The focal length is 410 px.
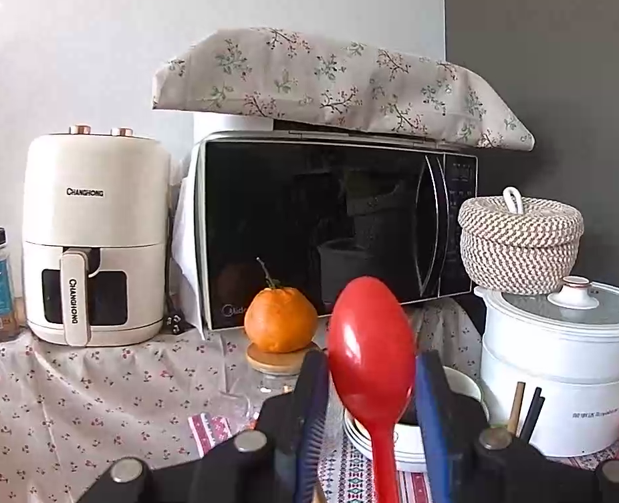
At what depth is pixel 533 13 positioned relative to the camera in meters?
0.650

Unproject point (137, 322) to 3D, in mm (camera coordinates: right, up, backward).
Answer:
(-243, -96, -534)

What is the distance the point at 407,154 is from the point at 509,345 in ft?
1.035

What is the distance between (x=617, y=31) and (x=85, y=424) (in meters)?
1.058

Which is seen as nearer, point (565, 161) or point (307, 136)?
point (307, 136)

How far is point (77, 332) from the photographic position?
1.442 ft

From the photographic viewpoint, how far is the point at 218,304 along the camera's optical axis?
508mm

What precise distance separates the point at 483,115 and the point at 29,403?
811mm

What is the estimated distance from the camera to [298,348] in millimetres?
436

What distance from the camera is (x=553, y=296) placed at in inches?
17.02

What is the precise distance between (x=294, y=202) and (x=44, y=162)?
0.353m

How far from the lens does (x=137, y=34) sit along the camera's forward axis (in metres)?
0.680

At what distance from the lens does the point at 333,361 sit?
0.126 meters

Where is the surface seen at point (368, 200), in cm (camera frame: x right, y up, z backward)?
(8.3, 7.4, -57.8)

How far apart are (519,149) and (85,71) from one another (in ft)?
2.642

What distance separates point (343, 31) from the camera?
835 mm

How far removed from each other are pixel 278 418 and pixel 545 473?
0.058 metres

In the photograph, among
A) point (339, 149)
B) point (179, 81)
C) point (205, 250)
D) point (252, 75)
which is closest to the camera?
point (179, 81)

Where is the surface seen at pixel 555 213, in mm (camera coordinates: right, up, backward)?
(305, 50, -448)

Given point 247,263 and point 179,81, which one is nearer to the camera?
point 179,81

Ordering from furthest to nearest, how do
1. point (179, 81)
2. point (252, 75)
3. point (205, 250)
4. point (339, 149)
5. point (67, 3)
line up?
point (67, 3) → point (339, 149) → point (205, 250) → point (252, 75) → point (179, 81)

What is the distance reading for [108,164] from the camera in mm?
486

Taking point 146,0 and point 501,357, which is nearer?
point 501,357
